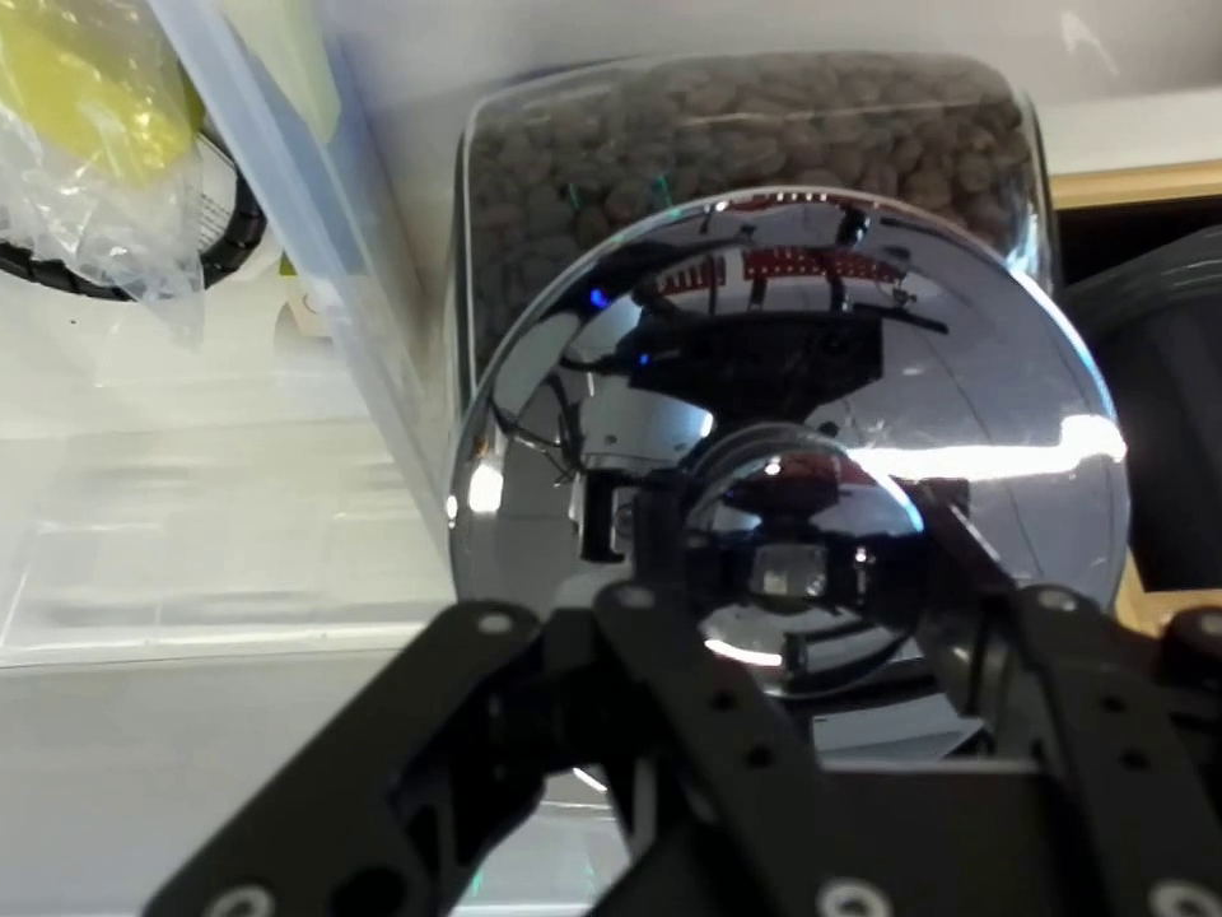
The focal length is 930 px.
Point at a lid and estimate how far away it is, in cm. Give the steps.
Location: (794, 348)
Edge pixels: (500, 346), (1125, 531)
Apparent size = sqrt((1125 - 500)^2 + (531 - 346)^2) = 652 px
True size: about 12.2 cm
Depth = focal length * true size / apparent size = 930 * 12.2 / 652 = 17.4 cm
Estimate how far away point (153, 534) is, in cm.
40.1
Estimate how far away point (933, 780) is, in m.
0.094
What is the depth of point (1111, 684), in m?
0.100
